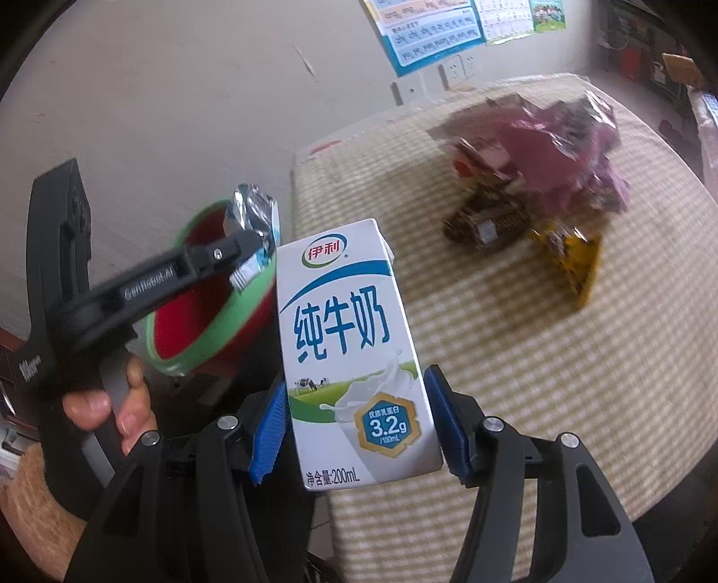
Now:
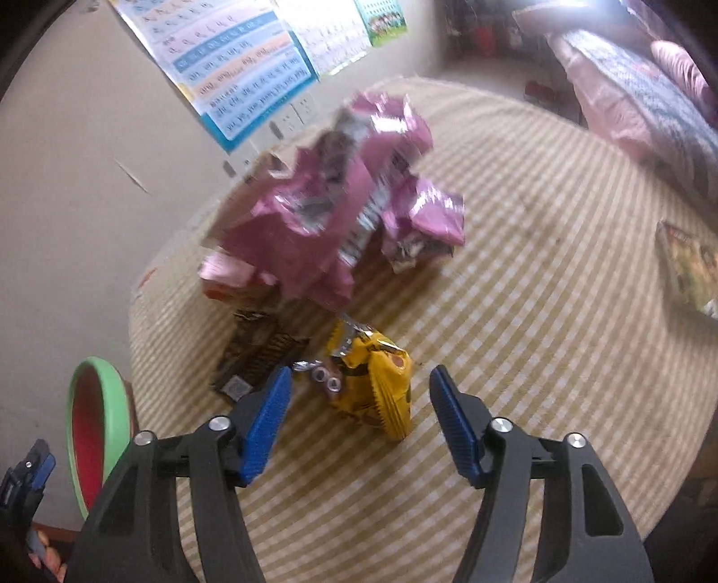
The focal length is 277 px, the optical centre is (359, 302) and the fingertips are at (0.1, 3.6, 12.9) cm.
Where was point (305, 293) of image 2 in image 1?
[546, 191]
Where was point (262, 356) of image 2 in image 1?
[509, 219]
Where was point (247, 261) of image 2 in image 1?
[509, 152]
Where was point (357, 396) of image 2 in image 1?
[580, 259]
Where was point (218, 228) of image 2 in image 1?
[455, 125]
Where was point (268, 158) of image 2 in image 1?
[516, 97]
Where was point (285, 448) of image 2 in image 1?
[495, 294]
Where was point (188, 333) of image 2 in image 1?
[393, 194]
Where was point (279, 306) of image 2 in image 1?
[513, 193]
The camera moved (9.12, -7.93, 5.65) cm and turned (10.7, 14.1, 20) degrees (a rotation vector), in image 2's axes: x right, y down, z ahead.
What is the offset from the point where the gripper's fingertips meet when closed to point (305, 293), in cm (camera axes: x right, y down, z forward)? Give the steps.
In image 1: (546, 191)
Lens distortion: too large to triangulate
Depth by eye ≈ 14.6 cm
Right of the camera = (x - centre x) × depth / focal length = (305 - 359) × 14.6 / 277 = -2.8 cm
Down from the camera = (y - centre y) × depth / focal length = (293 - 302) × 14.6 / 277 = -0.5 cm
Offset = (right, down, depth) - fingertips = (-2.8, -0.5, 14.6) - (0.1, 3.6, 12.9) = (-2.9, -4.1, 1.7) cm
Would closing now pinch that exact spot? no
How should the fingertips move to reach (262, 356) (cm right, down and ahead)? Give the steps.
In image 1: (509, 219)
Lens distortion: too large to triangulate
Depth by eye ≈ 14.5 cm
Right of the camera ≈ -5.4 cm
Down from the camera ≈ 3.0 cm
Offset = (right, down, depth) - fingertips = (-5.4, 3.0, 14.5) - (0.1, 3.6, 12.9) = (-5.5, -0.6, 1.6) cm
Would closing now pinch that exact spot? no
